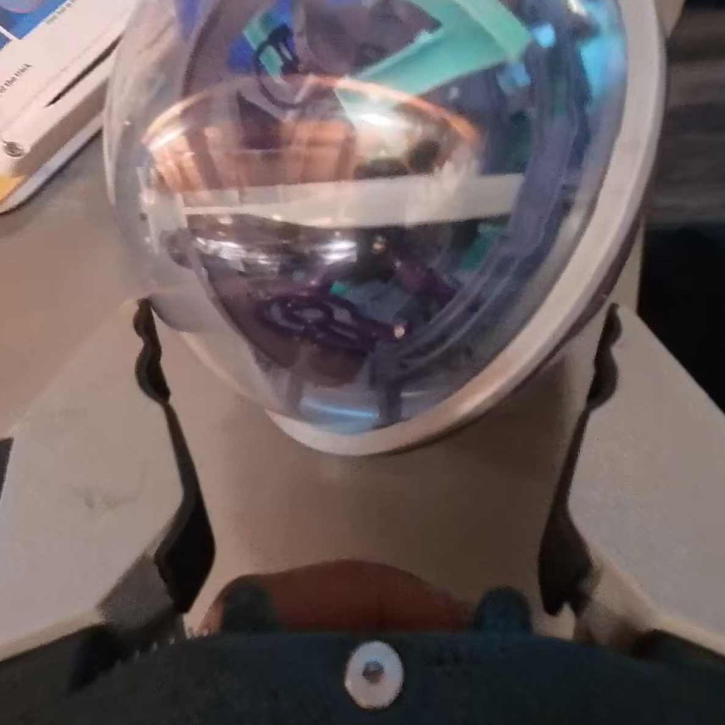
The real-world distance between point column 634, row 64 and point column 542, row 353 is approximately 2.4 in.
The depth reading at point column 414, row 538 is 7.0 in.
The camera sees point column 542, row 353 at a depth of 3.8 in.
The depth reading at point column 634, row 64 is 3.6 in.
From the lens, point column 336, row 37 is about 3.7 in away.
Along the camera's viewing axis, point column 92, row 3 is 16.4 in out.
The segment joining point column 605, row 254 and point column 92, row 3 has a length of 20.5 in.
